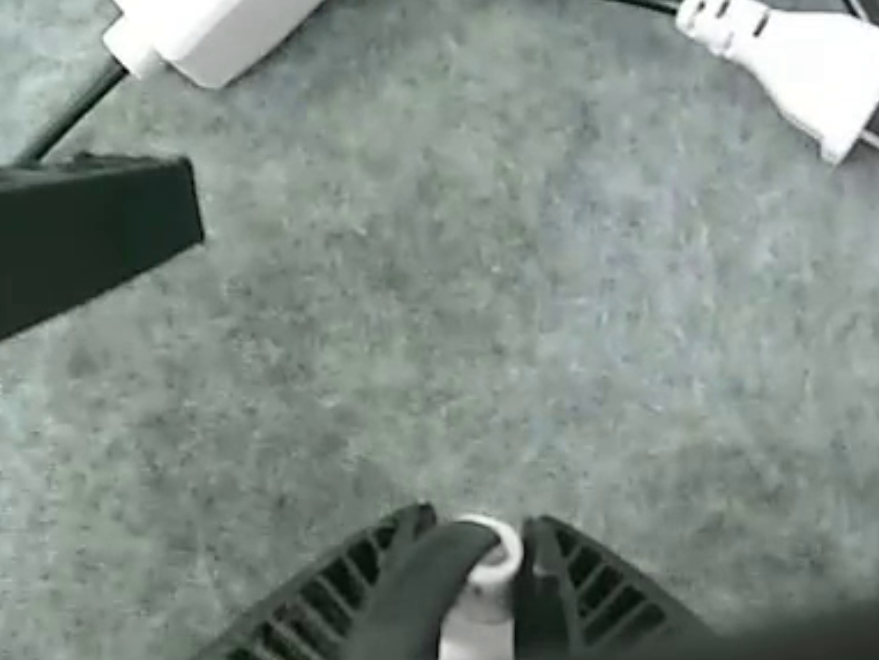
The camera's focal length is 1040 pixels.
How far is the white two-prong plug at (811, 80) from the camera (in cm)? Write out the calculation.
Real size ≈ 2.0 cm
Edges: (801, 130), (826, 13)
Size in the image = sqrt((826 - 801)^2 + (130 - 13)^2) = 120 px
Distance from the camera = focal length * real size / size in the image = 1040 * 2.0 / 120 = 17.3 cm
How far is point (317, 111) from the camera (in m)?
0.209
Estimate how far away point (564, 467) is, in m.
0.184
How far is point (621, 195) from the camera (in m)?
0.193
